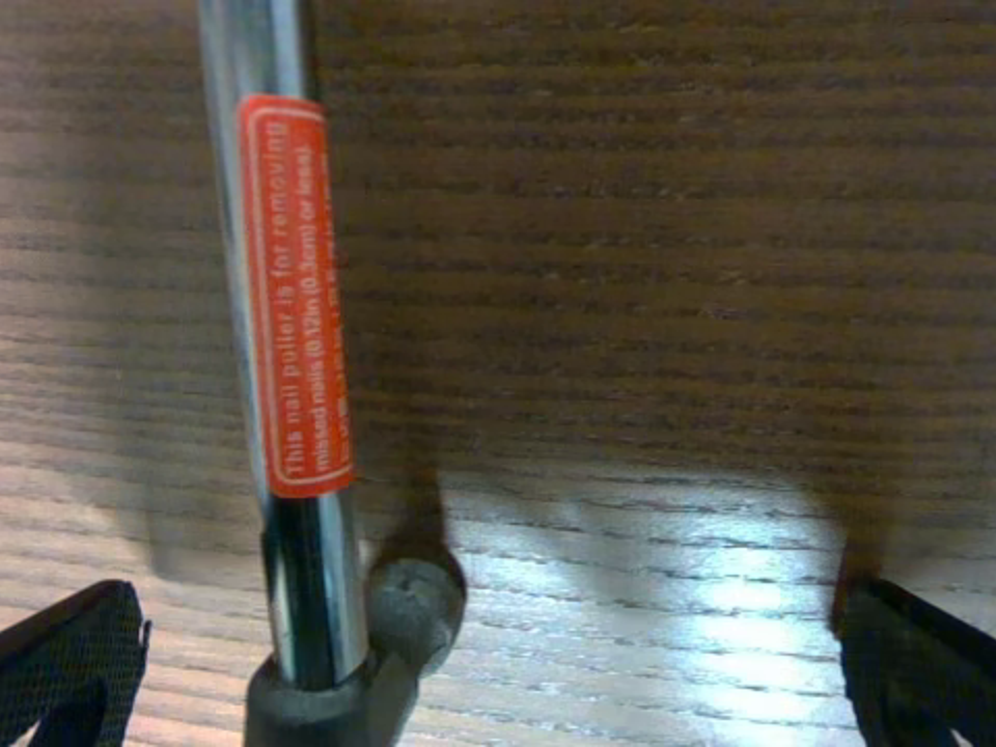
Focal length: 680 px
Which side edge, right or left, could the shiny metal bar reach with the shorter sideways trip?
left
Which direction, left or right, would a camera pan that heads away from the shiny metal bar?
right
